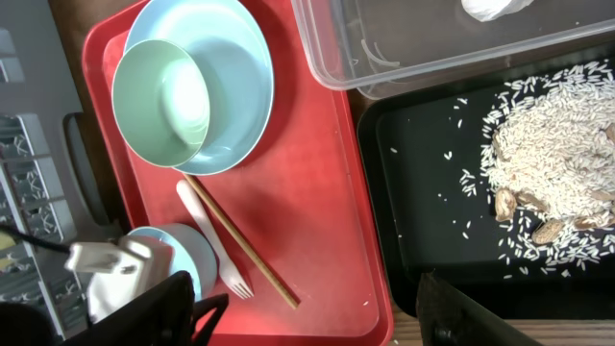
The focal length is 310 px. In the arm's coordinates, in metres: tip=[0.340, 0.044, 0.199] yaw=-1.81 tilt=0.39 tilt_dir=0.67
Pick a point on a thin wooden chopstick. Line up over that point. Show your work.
Thin wooden chopstick: pixel (209, 203)
Going straight down, the gripper lands at: (372, 175)
Offset right in the picture ≈ -0.180 m
Offset up in the picture ≈ -0.048 m
Picture right, in the arm's axes = (cos(yaw), sin(yaw)) = (cos(-1.81), sin(-1.81)) = (-0.237, -0.972)
Picture up, in the arm's axes = (-sin(yaw), cos(yaw)) = (0.972, -0.237)
Move = offset right × picture right + offset up × picture up = -0.180 × (-0.237, -0.972) + (-0.048) × (0.972, -0.237) = (-0.004, 0.186) m
Goal = tip + move = (0.340, 0.044) + (-0.004, 0.186) = (0.336, 0.230) m
Length of the move = √((-0.004)² + 0.186²) = 0.186 m
Lined up before the move (within 0.02 m)? 0.186 ≥ 0.02, so no
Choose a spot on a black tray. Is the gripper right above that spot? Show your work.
Black tray: pixel (406, 125)
Going straight down, the gripper lands at: (372, 175)
Offset right in the picture ≈ 0.026 m
Offset up in the picture ≈ 0.041 m
Picture right, in the arm's axes = (cos(yaw), sin(yaw)) = (cos(-1.81), sin(-1.81)) = (-0.237, -0.972)
Picture up, in the arm's axes = (-sin(yaw), cos(yaw)) = (0.972, -0.237)
Move = offset right × picture right + offset up × picture up = 0.026 × (-0.237, -0.972) + 0.041 × (0.972, -0.237) = (0.034, -0.035) m
Goal = tip + move = (0.340, 0.044) + (0.034, -0.035) = (0.374, 0.009) m
Length of the move = √(0.034² + (-0.035)²) = 0.049 m
Lined up (within 0.02 m)? 0.049 ≥ 0.02, so no
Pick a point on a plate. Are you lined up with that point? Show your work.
Plate: pixel (209, 27)
Going straight down, the gripper lands at: (372, 175)
Offset right in the picture ≈ -0.165 m
Offset up in the picture ≈ 0.135 m
Picture right, in the arm's axes = (cos(yaw), sin(yaw)) = (cos(-1.81), sin(-1.81)) = (-0.237, -0.972)
Picture up, in the arm's axes = (-sin(yaw), cos(yaw)) = (0.972, -0.237)
Move = offset right × picture right + offset up × picture up = -0.165 × (-0.237, -0.972) + 0.135 × (0.972, -0.237) = (0.170, 0.128) m
Goal = tip + move = (0.340, 0.044) + (0.170, 0.128) = (0.510, 0.172) m
Length of the move = √(0.170² + 0.128²) = 0.213 m
Lined up (within 0.02 m)? 0.213 ≥ 0.02, so no
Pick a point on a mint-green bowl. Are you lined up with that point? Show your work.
Mint-green bowl: pixel (159, 94)
Going straight down, the gripper lands at: (372, 175)
Offset right in the picture ≈ -0.236 m
Offset up in the picture ≈ 0.071 m
Picture right, in the arm's axes = (cos(yaw), sin(yaw)) = (cos(-1.81), sin(-1.81)) = (-0.237, -0.972)
Picture up, in the arm's axes = (-sin(yaw), cos(yaw)) = (0.972, -0.237)
Move = offset right × picture right + offset up × picture up = -0.236 × (-0.237, -0.972) + 0.071 × (0.972, -0.237) = (0.125, 0.213) m
Goal = tip + move = (0.340, 0.044) + (0.125, 0.213) = (0.465, 0.257) m
Length of the move = √(0.125² + 0.213²) = 0.247 m
Lined up (within 0.02 m)? 0.247 ≥ 0.02, so no
